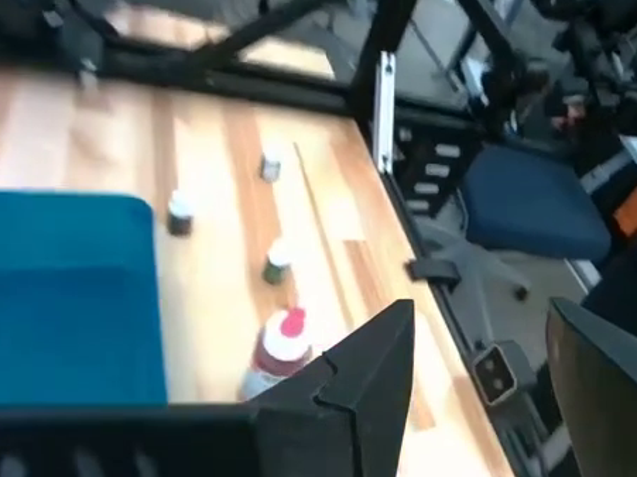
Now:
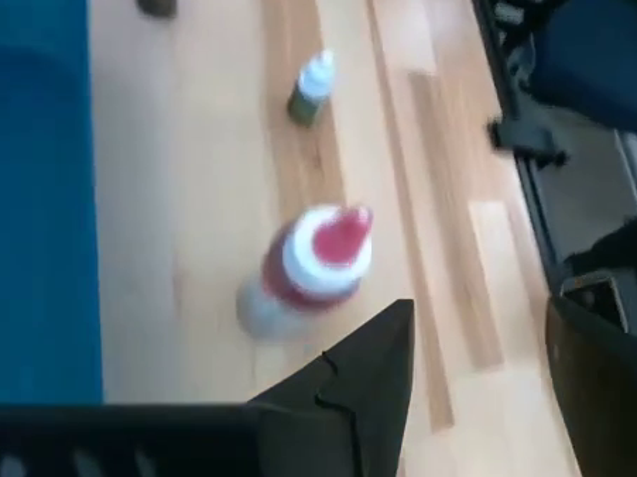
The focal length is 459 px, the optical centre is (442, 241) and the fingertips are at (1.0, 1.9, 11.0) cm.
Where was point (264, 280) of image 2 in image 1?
[253, 364]
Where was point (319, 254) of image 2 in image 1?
[284, 334]
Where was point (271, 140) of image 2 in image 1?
[254, 297]
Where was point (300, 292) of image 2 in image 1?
[275, 361]
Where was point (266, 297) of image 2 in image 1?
[254, 374]
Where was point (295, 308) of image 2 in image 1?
[272, 374]
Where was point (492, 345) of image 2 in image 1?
[426, 413]
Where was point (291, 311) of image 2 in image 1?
[270, 377]
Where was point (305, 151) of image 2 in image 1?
[278, 301]
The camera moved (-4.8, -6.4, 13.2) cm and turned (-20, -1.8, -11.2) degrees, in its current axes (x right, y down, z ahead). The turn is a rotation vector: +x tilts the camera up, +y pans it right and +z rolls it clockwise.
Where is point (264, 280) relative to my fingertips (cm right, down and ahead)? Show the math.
Same point in image 1: (253, 364)
Lens distortion: small
With the camera's turn undone = (253, 364) rotated by (20, 1.8, 11.2) degrees = (269, 165)
Disparity in y = 165 − 280 = -115 px
Pixels from centre = 165 − 241 = -76 px
Depth = (focal length × move down − pixels from centre × move ahead) ÷ disparity = (459 × (-6.4) − (-76) × 13.2) ÷ (-115) = (-2937.6 − (-1003.2)) ÷ (-115) = -1934.4 ÷ (-115) = 16.8 cm
Right of the camera = (x − centre x) × depth ÷ focal length = (264 − 442) × 16.8 ÷ 459 = -6.5 cm
Down from the camera = (y − centre y) × depth ÷ focal length = (280 − 241) × 16.8 ÷ 459 = 1.4 cm
Offset = (right, down, depth) − fingertips = (-6.5, 1.4, 16.8) − (1.0, 1.9, 11.0) = (-7.5, -0.5, 5.8) cm
Between the fingers? no
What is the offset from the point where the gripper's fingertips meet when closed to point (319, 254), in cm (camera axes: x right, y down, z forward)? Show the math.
Same point in image 1: (284, 334)
Lens distortion: small
With the camera's turn undone = (284, 334) rotated by (20, 1.8, 11.2) degrees = (300, 142)
Disparity in y = 142 − 254 = -112 px
Pixels from centre = 142 − 241 = -99 px
Depth = (focal length × move down − pixels from centre × move ahead) ÷ disparity = (459 × (-6.4) − (-99) × 13.2) ÷ (-112) = (-2937.6 − (-1306.8)) ÷ (-112) = -1630.8 ÷ (-112) = 14.6 cm
Right of the camera = (x − centre x) × depth ÷ focal length = (319 − 442) × 14.6 ÷ 459 = -3.9 cm
Down from the camera = (y − centre y) × depth ÷ focal length = (254 − 241) × 14.6 ÷ 459 = 0.4 cm
Offset = (right, down, depth) − fingertips = (-3.9, 0.4, 14.6) − (1.0, 1.9, 11.0) = (-4.9, -1.5, 3.6) cm
Between the fingers? no
